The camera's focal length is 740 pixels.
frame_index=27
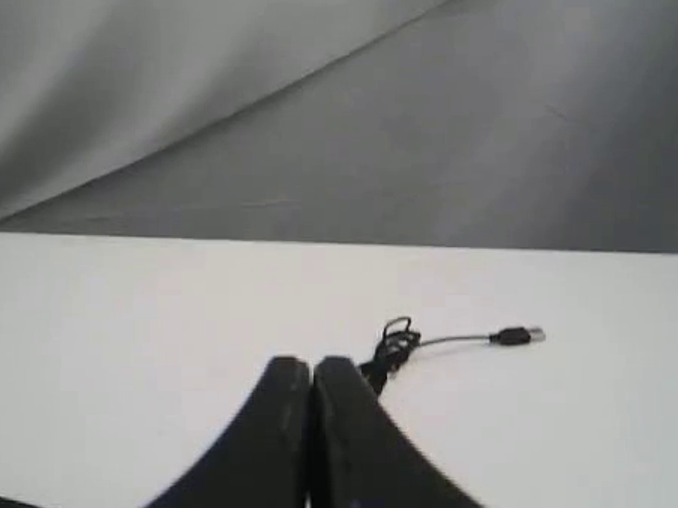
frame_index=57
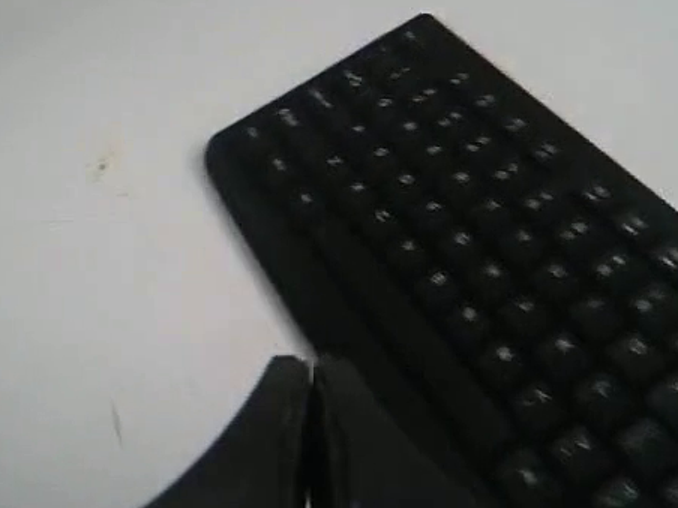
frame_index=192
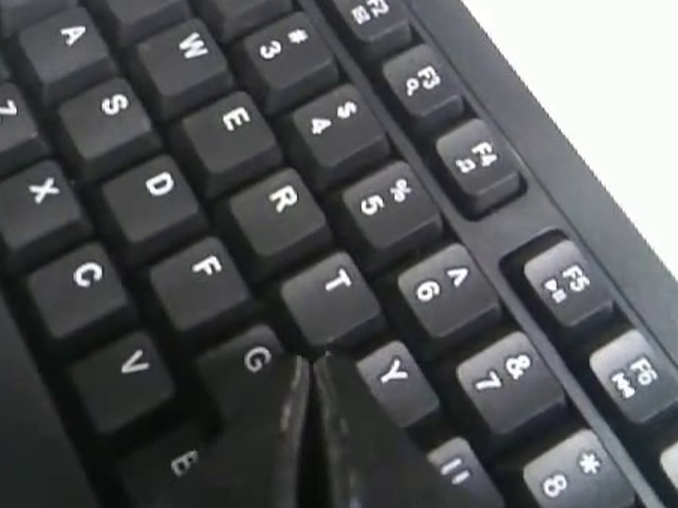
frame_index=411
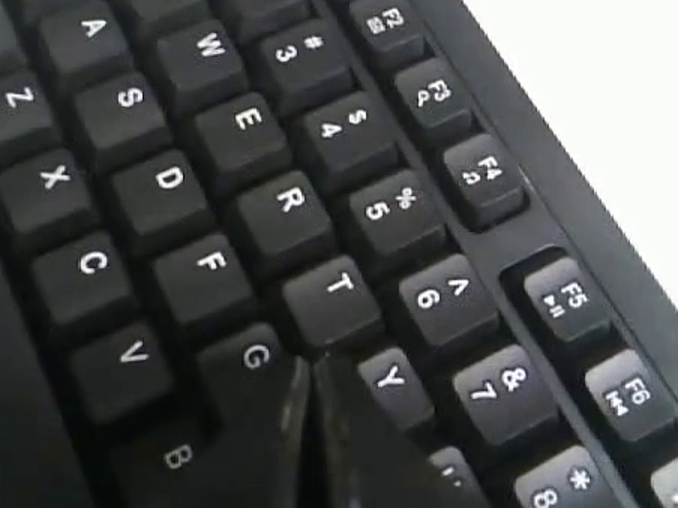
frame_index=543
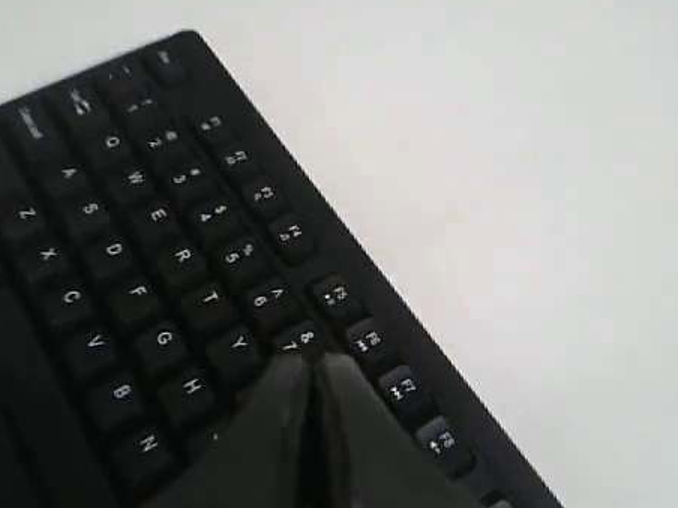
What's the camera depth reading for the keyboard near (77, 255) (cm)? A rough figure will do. 24 cm
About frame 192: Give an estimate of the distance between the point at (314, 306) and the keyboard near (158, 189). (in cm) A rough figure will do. 4 cm
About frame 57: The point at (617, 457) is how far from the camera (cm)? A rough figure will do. 25 cm
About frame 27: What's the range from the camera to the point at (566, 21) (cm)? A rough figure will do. 95 cm
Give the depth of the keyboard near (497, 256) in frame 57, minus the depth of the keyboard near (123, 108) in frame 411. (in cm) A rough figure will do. 15 cm
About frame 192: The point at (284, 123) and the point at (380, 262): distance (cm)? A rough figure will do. 3 cm
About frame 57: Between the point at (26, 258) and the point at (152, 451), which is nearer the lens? the point at (152, 451)
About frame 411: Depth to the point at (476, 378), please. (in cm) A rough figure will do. 13 cm
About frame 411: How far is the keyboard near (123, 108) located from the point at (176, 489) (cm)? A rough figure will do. 9 cm
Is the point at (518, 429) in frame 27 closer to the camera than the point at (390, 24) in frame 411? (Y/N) N
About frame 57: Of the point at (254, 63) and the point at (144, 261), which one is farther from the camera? the point at (254, 63)
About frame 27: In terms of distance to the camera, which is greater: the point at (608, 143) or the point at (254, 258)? the point at (608, 143)
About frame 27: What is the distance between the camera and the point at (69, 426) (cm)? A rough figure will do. 51 cm
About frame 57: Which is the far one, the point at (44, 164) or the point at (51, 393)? the point at (44, 164)
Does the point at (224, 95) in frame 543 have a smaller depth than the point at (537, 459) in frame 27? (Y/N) Y
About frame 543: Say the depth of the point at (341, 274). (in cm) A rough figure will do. 25 cm
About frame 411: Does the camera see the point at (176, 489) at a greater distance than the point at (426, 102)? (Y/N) N
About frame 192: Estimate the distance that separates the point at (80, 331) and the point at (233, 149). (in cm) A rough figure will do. 4 cm
